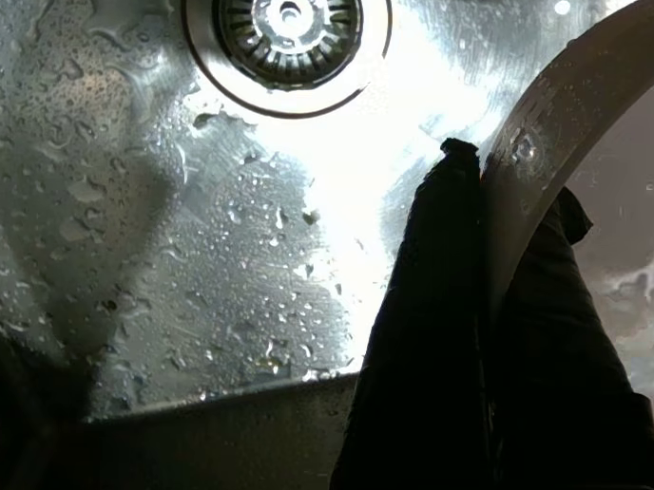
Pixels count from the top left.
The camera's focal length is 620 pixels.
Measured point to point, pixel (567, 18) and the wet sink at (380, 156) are 142 mm apart.
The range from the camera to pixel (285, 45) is 362 mm.
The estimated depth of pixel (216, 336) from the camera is 473 mm.
